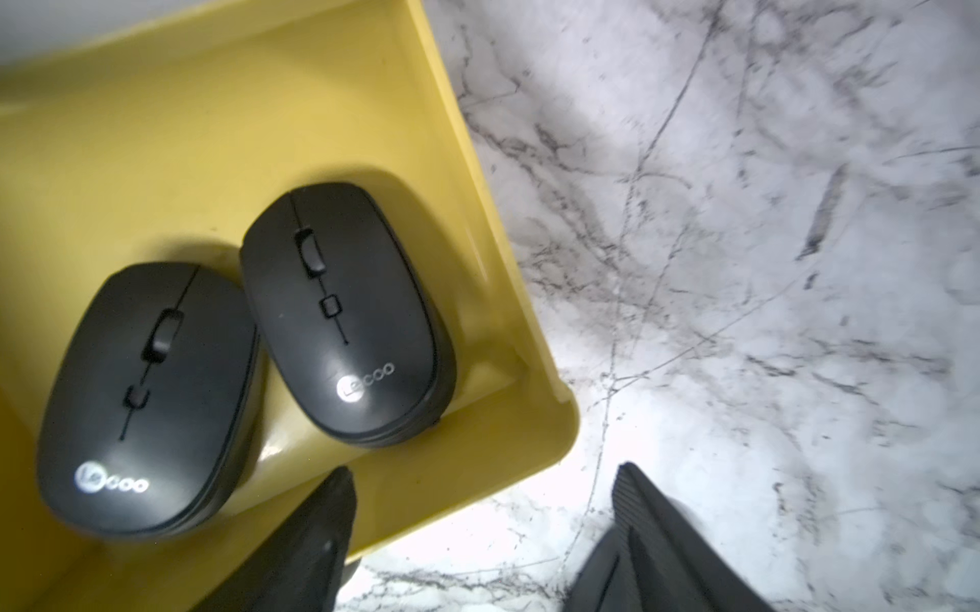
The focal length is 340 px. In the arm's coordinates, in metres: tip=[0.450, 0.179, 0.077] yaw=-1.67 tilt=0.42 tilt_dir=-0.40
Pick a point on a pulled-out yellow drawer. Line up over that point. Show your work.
Pulled-out yellow drawer: at (158, 133)
Spot straight below the gripper: (464, 415)
Error right in the image ≈ -0.115 m
Error up in the image ≈ 0.105 m
Image right, in the arm's axes = (cos(yaw), sin(yaw)) = (cos(-1.67), sin(-1.67)) = (-0.099, -0.995)
Image up, in the arm's axes = (-sin(yaw), cos(yaw)) = (0.995, -0.099)
Move = error right · image right + error up · image up = -0.115 · (-0.099, -0.995) + 0.105 · (0.995, -0.099) = (0.116, 0.104) m
Goal = tip + move = (0.450, 0.179) + (0.116, 0.104) = (0.566, 0.283) m
Distance to move = √(0.116² + 0.104²) = 0.156 m
Lined up before moving (within 0.02 m)? 0.156 ≥ 0.02, so no
